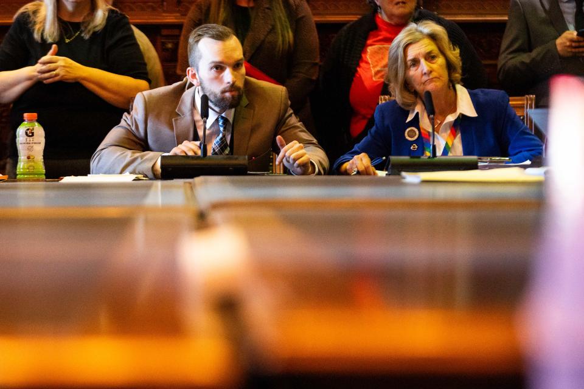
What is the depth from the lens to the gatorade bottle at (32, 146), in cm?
699.9
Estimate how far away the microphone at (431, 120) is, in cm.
681.3
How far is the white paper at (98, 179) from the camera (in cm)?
655.4
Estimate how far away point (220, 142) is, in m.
6.643
